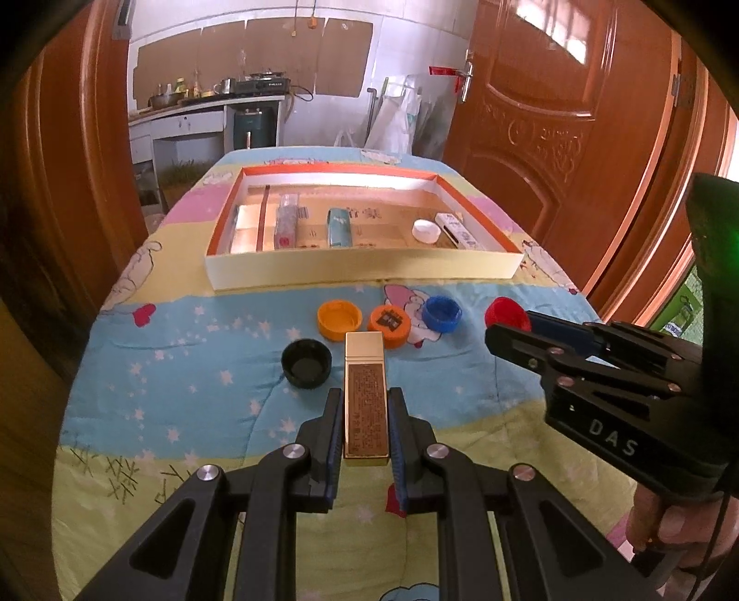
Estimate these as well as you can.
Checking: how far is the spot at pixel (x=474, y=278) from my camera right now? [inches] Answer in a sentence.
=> The camera depth at the spot at pixel (x=474, y=278) is 10.5 inches.
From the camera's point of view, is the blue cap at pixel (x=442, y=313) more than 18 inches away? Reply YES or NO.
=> NO
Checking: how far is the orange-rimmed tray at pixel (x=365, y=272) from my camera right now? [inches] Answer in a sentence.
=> In this image, the depth of the orange-rimmed tray at pixel (x=365, y=272) is roughly 9.1 inches.
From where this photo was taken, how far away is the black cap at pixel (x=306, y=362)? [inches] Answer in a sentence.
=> The distance between the camera and the black cap at pixel (x=306, y=362) comes out to 6.7 inches.
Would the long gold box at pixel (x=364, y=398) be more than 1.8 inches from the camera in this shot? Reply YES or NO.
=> YES
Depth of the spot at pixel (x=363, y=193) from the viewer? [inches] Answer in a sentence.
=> In camera coordinates, the spot at pixel (x=363, y=193) has a depth of 14.3 inches.
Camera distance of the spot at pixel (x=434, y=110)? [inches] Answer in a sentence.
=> From where the picture was taken, the spot at pixel (x=434, y=110) is about 51.7 inches away.
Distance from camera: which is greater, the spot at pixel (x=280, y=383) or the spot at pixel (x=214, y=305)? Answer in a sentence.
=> Comparing the spot at pixel (x=280, y=383) with the spot at pixel (x=214, y=305), the object at greater depth is the spot at pixel (x=214, y=305).
